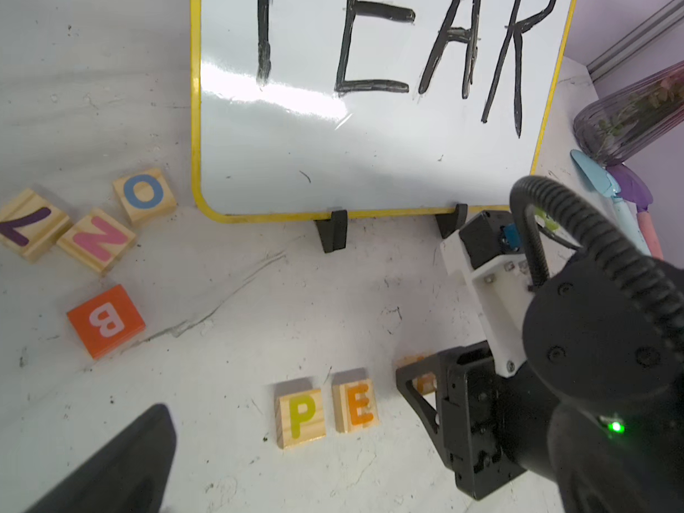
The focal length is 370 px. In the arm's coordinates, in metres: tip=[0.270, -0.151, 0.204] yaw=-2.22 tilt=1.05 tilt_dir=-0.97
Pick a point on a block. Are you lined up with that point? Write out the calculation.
Block: pixel (26, 225)
Spot straight below the gripper: (225, 429)
Error right in the picture ≈ -0.132 m
Error up in the picture ≈ 0.098 m
Picture right, in the arm's axes = (cos(yaw), sin(yaw)) = (cos(-2.22), sin(-2.22)) = (-0.605, -0.797)
Picture up, in the arm's axes = (-sin(yaw), cos(yaw)) = (0.797, -0.605)
Move = error right × picture right + error up × picture up = -0.132 × (-0.605, -0.797) + 0.098 × (0.797, -0.605) = (0.158, 0.046) m
Goal = tip + move = (0.270, -0.151) + (0.158, 0.046) = (0.428, -0.105) m
Length of the move = √(0.158² + 0.046²) = 0.165 m
Lined up (within 0.02 m)? 0.165 ≥ 0.02, so no
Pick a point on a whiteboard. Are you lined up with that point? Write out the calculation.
Whiteboard: pixel (318, 132)
Spot straight below the gripper: (225, 429)
Error right in the picture ≈ 0.023 m
Error up in the picture ≈ 0.187 m
Picture right, in the arm's axes = (cos(yaw), sin(yaw)) = (cos(-2.22), sin(-2.22)) = (-0.605, -0.797)
Picture up, in the arm's axes = (-sin(yaw), cos(yaw)) = (0.797, -0.605)
Move = error right × picture right + error up × picture up = 0.023 × (-0.605, -0.797) + 0.187 × (0.797, -0.605) = (0.135, -0.131) m
Goal = tip + move = (0.270, -0.151) + (0.135, -0.131) = (0.405, -0.282) m
Length of the move = √(0.135² + (-0.131)²) = 0.188 m
Lined up (within 0.02 m)? 0.188 ≥ 0.02, so no
